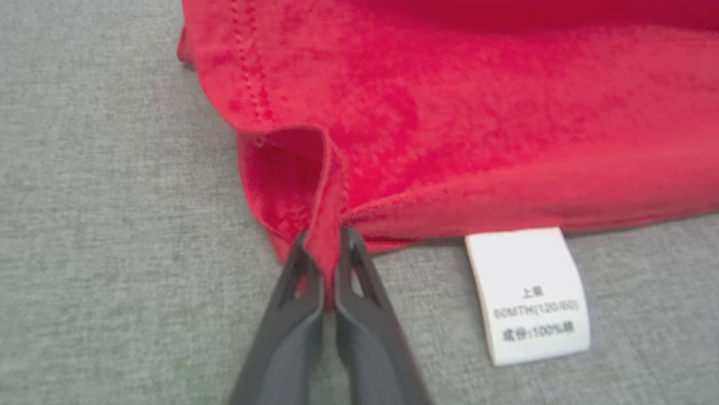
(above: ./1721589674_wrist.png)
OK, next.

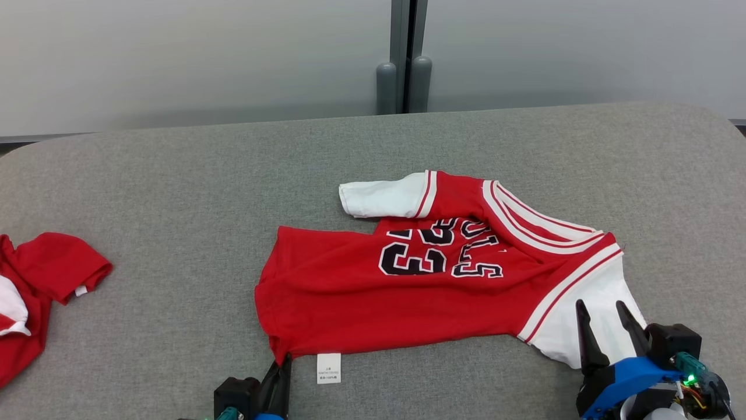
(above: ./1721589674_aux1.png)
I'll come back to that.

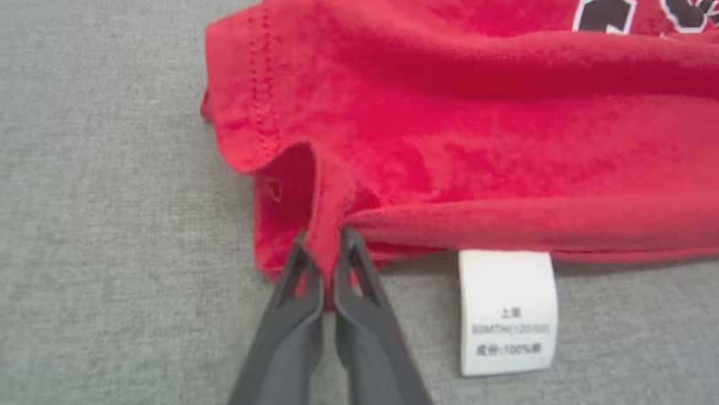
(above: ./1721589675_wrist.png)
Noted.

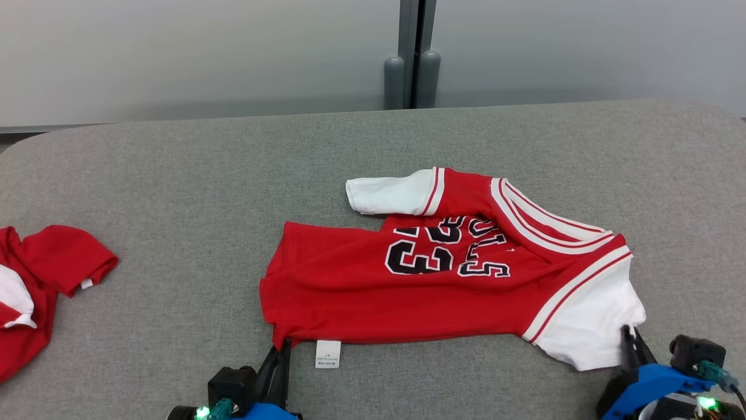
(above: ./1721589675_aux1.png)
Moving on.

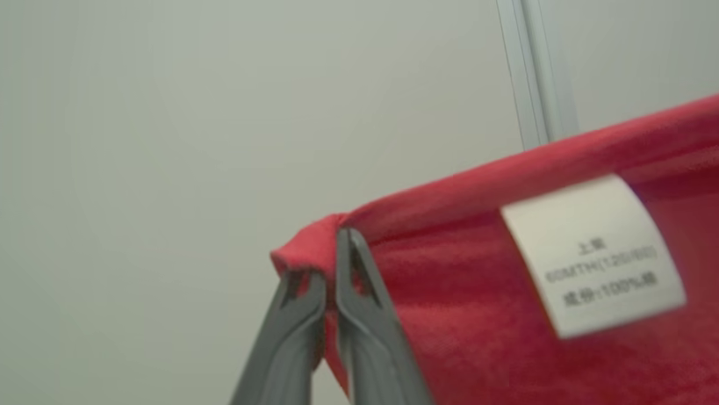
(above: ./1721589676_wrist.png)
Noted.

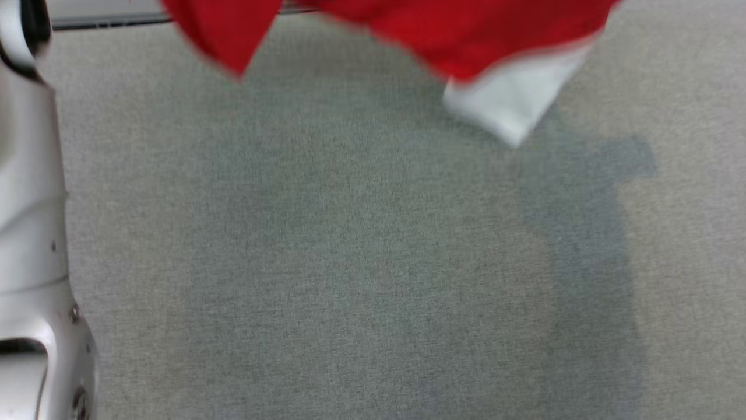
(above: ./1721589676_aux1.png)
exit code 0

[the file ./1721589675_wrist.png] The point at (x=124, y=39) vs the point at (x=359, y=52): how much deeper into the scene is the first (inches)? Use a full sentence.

From the viewpoint, the point at (x=124, y=39) is farther than the point at (x=359, y=52) by approximately 2.0 in.

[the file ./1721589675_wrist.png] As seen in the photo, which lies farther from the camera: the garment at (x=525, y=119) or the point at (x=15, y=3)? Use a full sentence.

Between the garment at (x=525, y=119) and the point at (x=15, y=3), the one lying at greater depth is the point at (x=15, y=3).

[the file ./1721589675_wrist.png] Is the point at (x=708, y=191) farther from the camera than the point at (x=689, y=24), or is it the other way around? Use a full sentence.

Of the point at (x=708, y=191) and the point at (x=689, y=24), the camera is farther from the point at (x=689, y=24).

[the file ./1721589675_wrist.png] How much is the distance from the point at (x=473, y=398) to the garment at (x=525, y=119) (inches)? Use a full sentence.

Taking depth into account, the point at (x=473, y=398) and the garment at (x=525, y=119) are 3.6 in apart.

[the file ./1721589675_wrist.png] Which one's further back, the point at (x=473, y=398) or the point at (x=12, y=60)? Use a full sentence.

Between the point at (x=12, y=60) and the point at (x=473, y=398), the one that lies farther from the camera is the point at (x=12, y=60).

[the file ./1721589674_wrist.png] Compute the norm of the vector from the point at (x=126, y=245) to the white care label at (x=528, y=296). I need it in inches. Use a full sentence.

The distance of the point at (x=126, y=245) from the white care label at (x=528, y=296) is about 3.9 in.

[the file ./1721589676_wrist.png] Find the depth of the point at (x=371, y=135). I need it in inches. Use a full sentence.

Measured from the camera, the point at (x=371, y=135) is 19.7 in away.

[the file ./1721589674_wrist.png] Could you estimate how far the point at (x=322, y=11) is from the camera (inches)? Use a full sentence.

The z-distance from the camera to the point at (x=322, y=11) is 4.8 in.

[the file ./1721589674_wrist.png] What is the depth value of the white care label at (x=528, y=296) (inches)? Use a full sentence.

The white care label at (x=528, y=296) is at a depth of 4.1 in.

